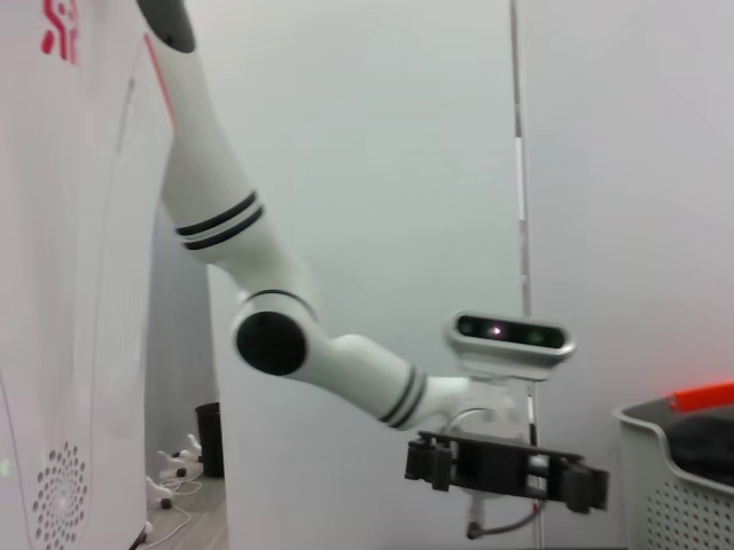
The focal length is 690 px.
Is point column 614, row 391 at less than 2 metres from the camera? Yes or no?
Yes.
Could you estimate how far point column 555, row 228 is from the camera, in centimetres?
79.9 centimetres.
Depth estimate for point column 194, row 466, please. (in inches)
110.1 inches.
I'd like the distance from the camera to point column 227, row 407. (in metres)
0.856 metres.
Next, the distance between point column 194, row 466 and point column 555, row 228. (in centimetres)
235.0 centimetres.
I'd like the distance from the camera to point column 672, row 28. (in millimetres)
770 millimetres.
